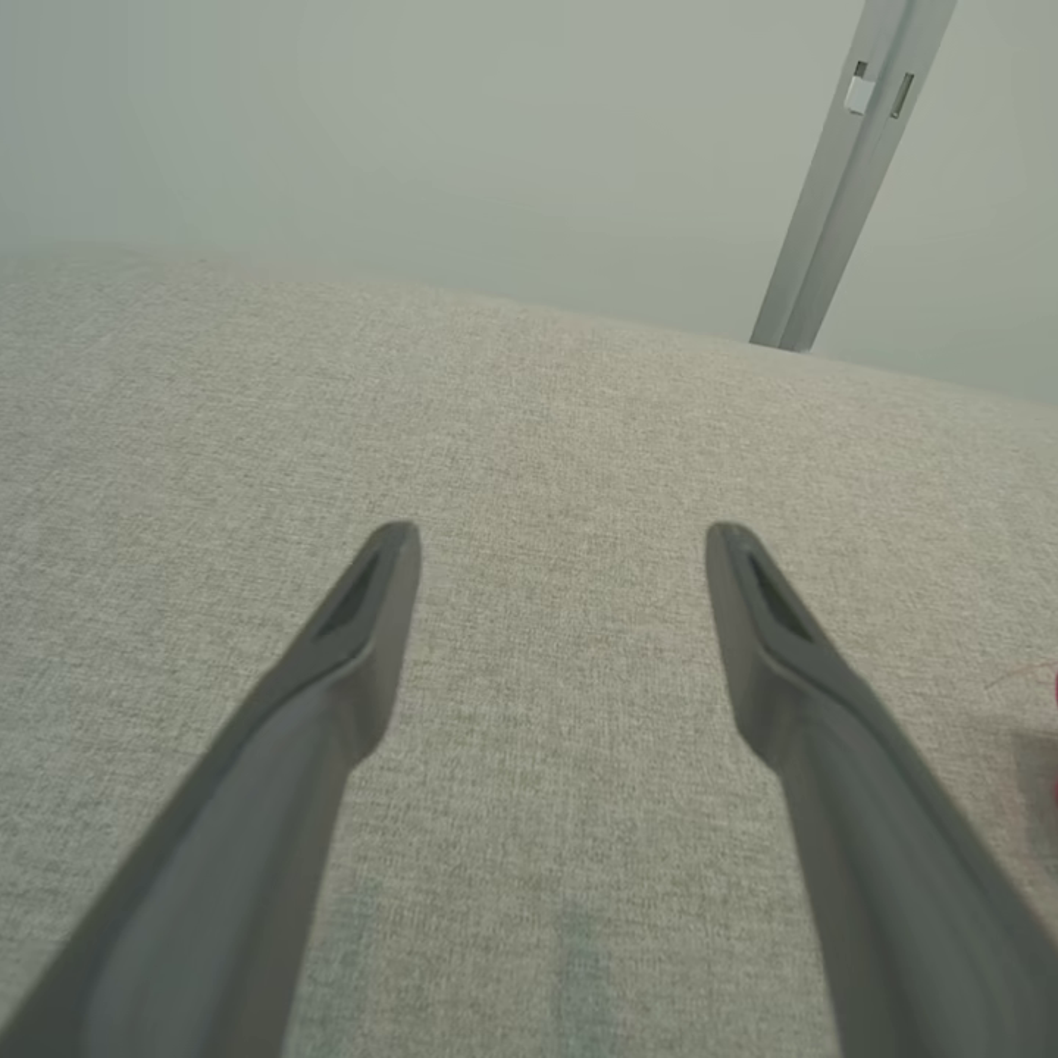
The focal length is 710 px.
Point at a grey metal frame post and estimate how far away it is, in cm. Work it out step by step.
Pixel: (838, 185)
Edge pixels: (814, 156), (881, 182)
Size in the image = √((881 - 814)² + (182 - 156)²) = 72 px
Physical size ≈ 6.8 cm
Depth = focal length × physical size / size in the image = 710 × 6.8 / 72 = 67.1 cm
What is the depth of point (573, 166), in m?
0.65
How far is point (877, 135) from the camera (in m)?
0.62
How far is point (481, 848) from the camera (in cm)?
16.2
